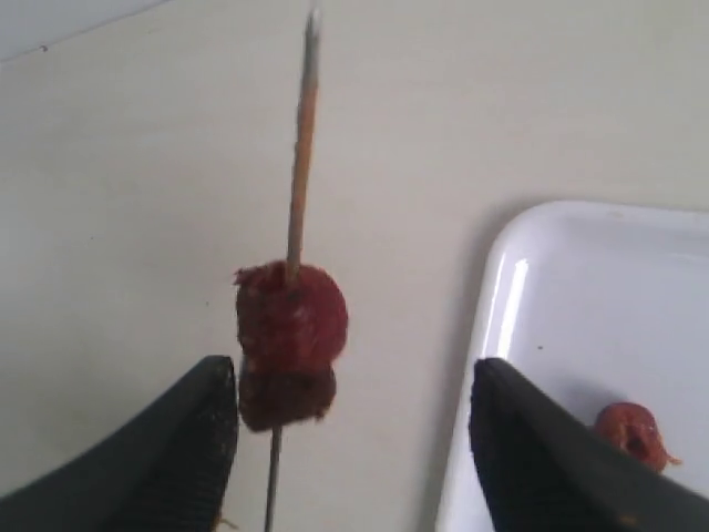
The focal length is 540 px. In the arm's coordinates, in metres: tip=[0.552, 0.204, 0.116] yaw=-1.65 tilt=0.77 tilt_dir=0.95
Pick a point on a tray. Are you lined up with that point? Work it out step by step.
Tray: at (594, 302)
Where the gripper would land, going straight down: (560, 327)
Offset right in the image ≈ 0.013 m
Offset up in the image ≈ 0.012 m
Image right, in the arm's axes = (cos(yaw), sin(yaw)) = (cos(-1.65), sin(-1.65)) = (-0.079, -0.997)
Image up, in the arm's axes = (-sin(yaw), cos(yaw)) = (0.997, -0.079)
Move = offset right · image right + offset up · image up = 0.013 · (-0.079, -0.997) + 0.012 · (0.997, -0.079) = (0.011, -0.014) m
New position = tip + move = (0.552, 0.204) + (0.011, -0.014) = (0.563, 0.190) m
Distance to move = √(0.011² + (-0.014)²) = 0.018 m
Lined up (within 0.02 m)? 0.018 < 0.02, so yes
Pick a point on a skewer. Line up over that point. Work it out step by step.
Skewer: at (308, 82)
Where the gripper would land, going straight down: (560, 327)
Offset right in the image ≈ -0.163 m
Offset up in the image ≈ 0.135 m
Image right, in the arm's axes = (cos(yaw), sin(yaw)) = (cos(-1.65), sin(-1.65)) = (-0.079, -0.997)
Image up, in the arm's axes = (-sin(yaw), cos(yaw)) = (0.997, -0.079)
Move = offset right · image right + offset up · image up = -0.163 · (-0.079, -0.997) + 0.135 · (0.997, -0.079) = (0.147, 0.152) m
New position = tip + move = (0.552, 0.204) + (0.147, 0.152) = (0.699, 0.356) m
Distance to move = √(0.147² + 0.152²) = 0.211 m
Lined up to begin with (within 0.02 m)? 0.211 ≥ 0.02, so no
